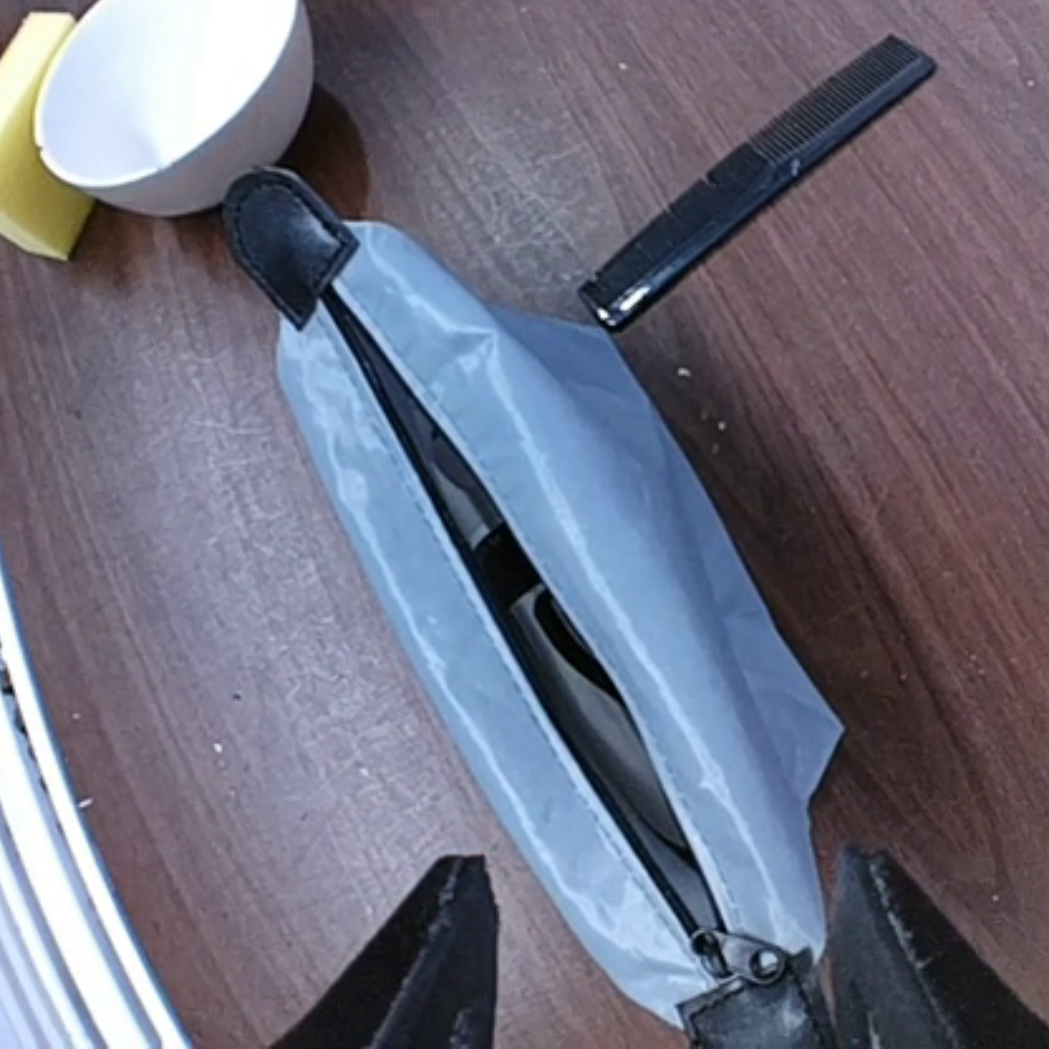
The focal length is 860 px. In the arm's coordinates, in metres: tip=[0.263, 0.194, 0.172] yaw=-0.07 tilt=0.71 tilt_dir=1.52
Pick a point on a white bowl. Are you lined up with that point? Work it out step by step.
White bowl: at (177, 84)
Going straight down, the gripper lands at: (669, 816)
Gap right in the picture: about -0.202 m
Gap up in the picture: about 0.261 m
Picture right, in the arm's axes = (cos(yaw), sin(yaw)) = (cos(-0.07), sin(-0.07)) = (0.998, -0.070)
Picture up, in the arm's axes = (-sin(yaw), cos(yaw)) = (0.070, 0.998)
Move = gap right * picture right + gap up * picture up = -0.202 * (0.998, -0.070) + 0.261 * (0.070, 0.998) = (-0.183, 0.275) m
Goal = tip + move = (0.263, 0.194) + (-0.183, 0.275) = (0.080, 0.469) m
Length of the move = sqrt((-0.183)^2 + 0.275^2) = 0.330 m
Lined up (within 0.02 m)? 0.330 >= 0.02, so no
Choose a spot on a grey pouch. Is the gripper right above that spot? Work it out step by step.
Grey pouch: at (644, 732)
Going straight down, the gripper lands at: (669, 816)
Gap right in the picture: about -0.005 m
Gap up in the picture: about 0.018 m
Picture right, in the arm's axes = (cos(yaw), sin(yaw)) = (cos(-0.07), sin(-0.07)) = (0.998, -0.070)
Picture up, in the arm's axes = (-sin(yaw), cos(yaw)) = (0.070, 0.998)
Move = gap right * picture right + gap up * picture up = -0.005 * (0.998, -0.070) + 0.018 * (0.070, 0.998) = (-0.004, 0.018) m
Goal = tip + move = (0.263, 0.194) + (-0.004, 0.018) = (0.259, 0.212) m
Length of the move = sqrt((-0.004)^2 + 0.018^2) = 0.018 m
Lined up (within 0.02 m)? 0.018 < 0.02, so yes
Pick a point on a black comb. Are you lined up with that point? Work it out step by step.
Black comb: at (782, 152)
Going straight down, the gripper lands at: (669, 816)
Gap right in the picture: about 0.044 m
Gap up in the picture: about 0.212 m
Picture right, in the arm's axes = (cos(yaw), sin(yaw)) = (cos(-0.07), sin(-0.07)) = (0.998, -0.070)
Picture up, in the arm's axes = (-sin(yaw), cos(yaw)) = (0.070, 0.998)
Move = gap right * picture right + gap up * picture up = 0.044 * (0.998, -0.070) + 0.212 * (0.070, 0.998) = (0.059, 0.208) m
Goal = tip + move = (0.263, 0.194) + (0.059, 0.208) = (0.322, 0.402) m
Length of the move = sqrt(0.059^2 + 0.208^2) = 0.216 m
Lined up (within 0.02 m)? 0.216 >= 0.02, so no
